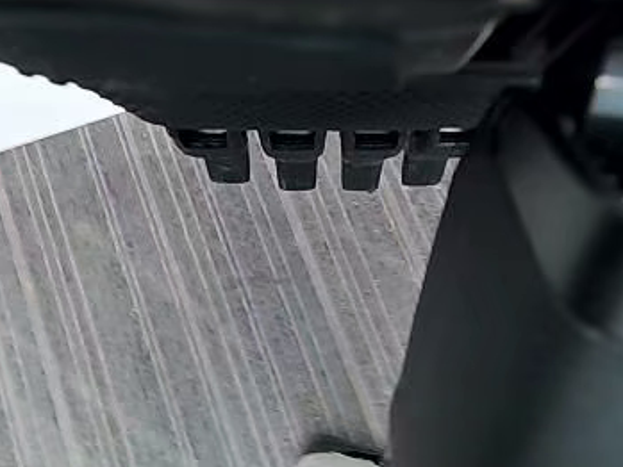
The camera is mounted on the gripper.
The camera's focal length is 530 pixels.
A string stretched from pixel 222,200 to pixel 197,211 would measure 3.3cm.
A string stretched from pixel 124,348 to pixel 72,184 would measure 21.6cm.
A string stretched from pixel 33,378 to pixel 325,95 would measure 63.1cm.
